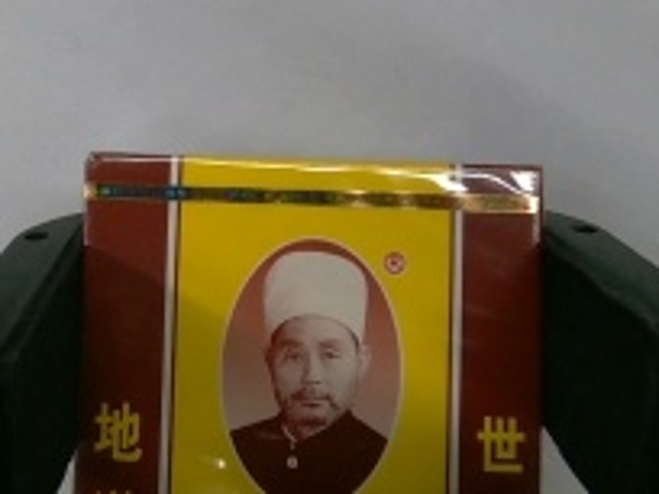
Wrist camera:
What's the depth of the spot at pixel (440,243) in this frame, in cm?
About 8.5 cm.
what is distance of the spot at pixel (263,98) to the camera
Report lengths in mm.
That's 124 mm.
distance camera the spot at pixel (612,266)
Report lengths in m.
About 0.081 m from the camera.
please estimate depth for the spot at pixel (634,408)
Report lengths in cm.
Its depth is about 7.3 cm.
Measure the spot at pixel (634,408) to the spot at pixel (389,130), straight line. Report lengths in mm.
My estimate is 66 mm.
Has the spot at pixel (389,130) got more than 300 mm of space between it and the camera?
no
